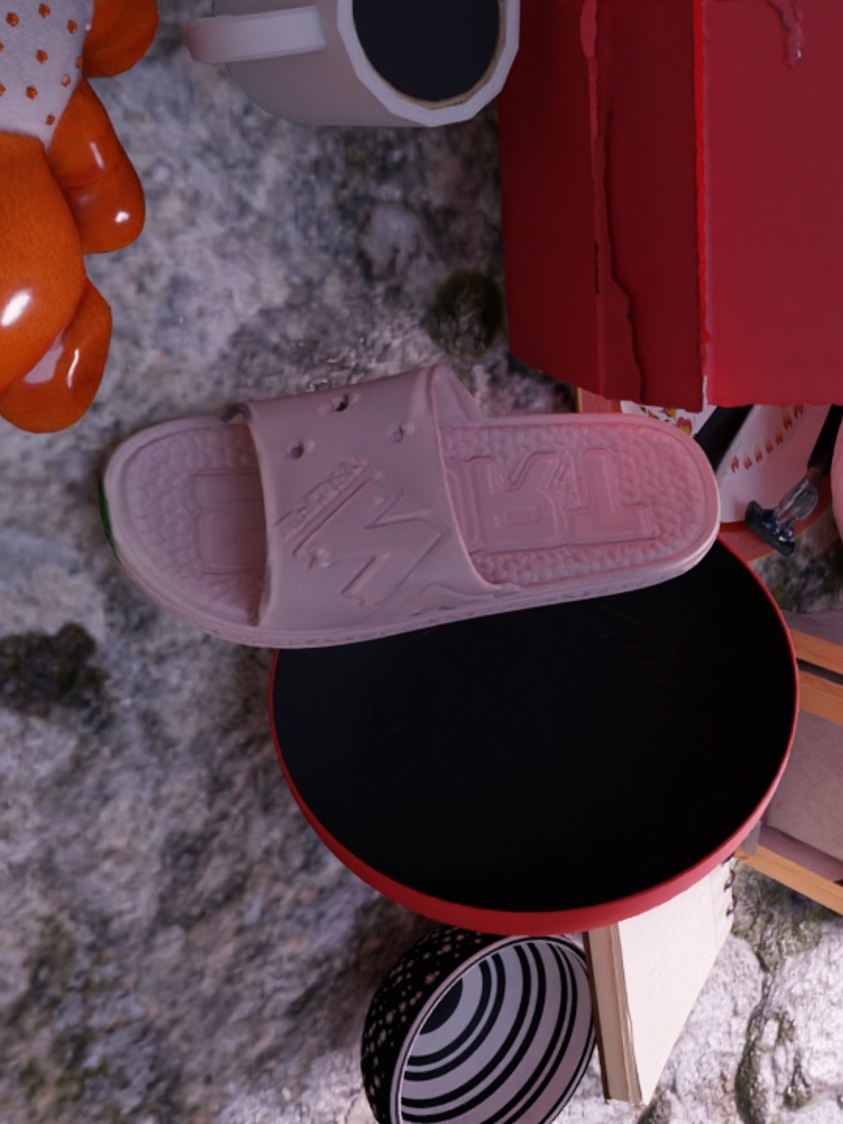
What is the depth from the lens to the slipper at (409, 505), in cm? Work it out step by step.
Edge pixels: (119, 559), (703, 450)
Actual size across the view ≈ 22.5 cm
Size in the image = √((703 − 119)² + (559 − 450)²) = 594 px
Focal length ≈ 1430 px
Depth = focal length × actual size / size in the image = 1430 × 22.5 / 594 = 54.2 cm
